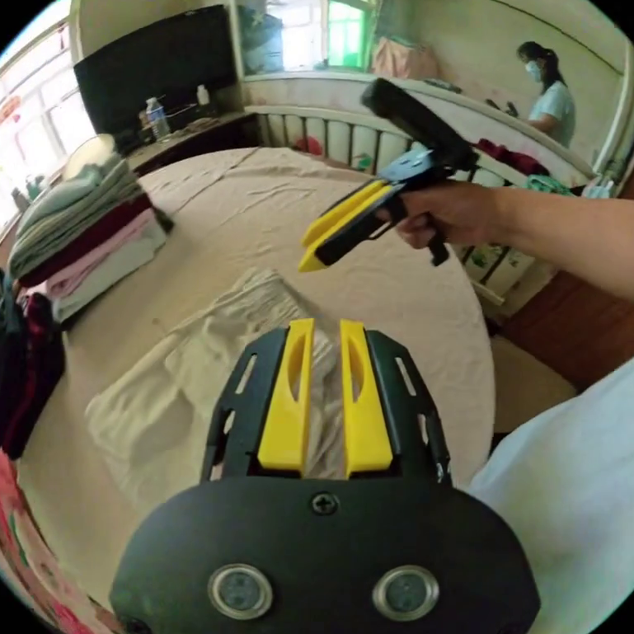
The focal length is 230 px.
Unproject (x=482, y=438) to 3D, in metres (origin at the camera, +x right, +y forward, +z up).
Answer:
(0.217, 0.230, -0.158)

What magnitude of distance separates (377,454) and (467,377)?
0.288 meters

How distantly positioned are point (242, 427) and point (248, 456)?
1.1cm

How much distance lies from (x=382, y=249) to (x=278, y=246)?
186 mm

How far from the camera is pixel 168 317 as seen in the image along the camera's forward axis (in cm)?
33.8

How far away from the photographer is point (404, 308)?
1.088 feet

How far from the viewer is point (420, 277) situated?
361mm

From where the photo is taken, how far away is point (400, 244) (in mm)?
401

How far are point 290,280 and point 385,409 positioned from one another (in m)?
0.309

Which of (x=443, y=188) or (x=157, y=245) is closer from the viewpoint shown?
(x=443, y=188)

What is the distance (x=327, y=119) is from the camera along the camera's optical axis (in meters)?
0.775

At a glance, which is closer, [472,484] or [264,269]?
[472,484]

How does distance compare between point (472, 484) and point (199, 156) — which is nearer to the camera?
point (472, 484)

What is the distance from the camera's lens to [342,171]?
0.519m

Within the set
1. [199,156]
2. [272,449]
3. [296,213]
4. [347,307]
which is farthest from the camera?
[199,156]

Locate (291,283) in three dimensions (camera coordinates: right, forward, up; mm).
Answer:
(-40, 360, 53)

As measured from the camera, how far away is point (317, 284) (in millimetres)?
358

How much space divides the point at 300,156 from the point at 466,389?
0.716 meters

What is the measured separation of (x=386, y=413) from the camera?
74 mm

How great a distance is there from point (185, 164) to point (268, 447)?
0.958 metres

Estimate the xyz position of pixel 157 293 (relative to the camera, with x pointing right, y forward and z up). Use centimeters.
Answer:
(-28.8, 36.4, 4.3)

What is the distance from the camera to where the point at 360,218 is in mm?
169

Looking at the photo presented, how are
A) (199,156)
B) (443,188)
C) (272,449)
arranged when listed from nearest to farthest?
(272,449) → (443,188) → (199,156)
